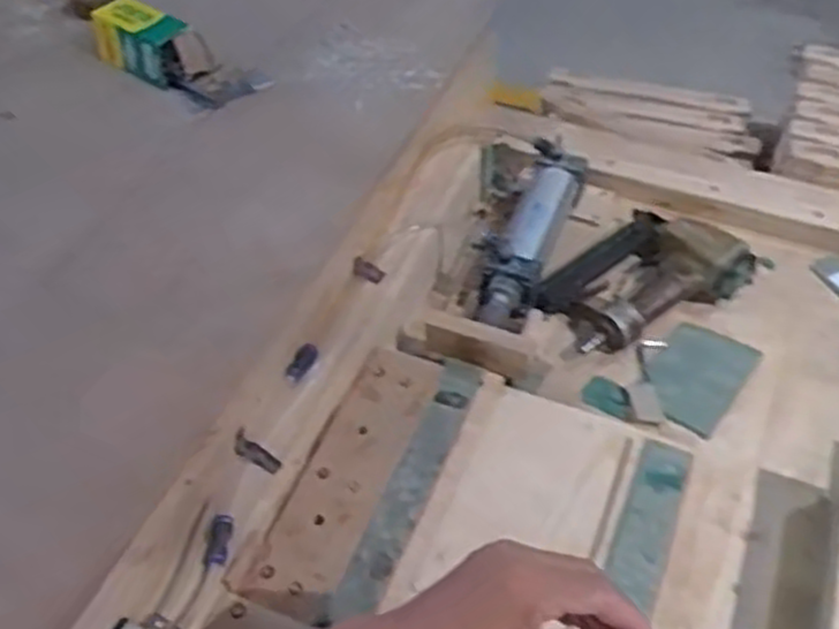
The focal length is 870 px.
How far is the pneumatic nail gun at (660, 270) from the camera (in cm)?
100.9
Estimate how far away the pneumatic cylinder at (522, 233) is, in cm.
102.3
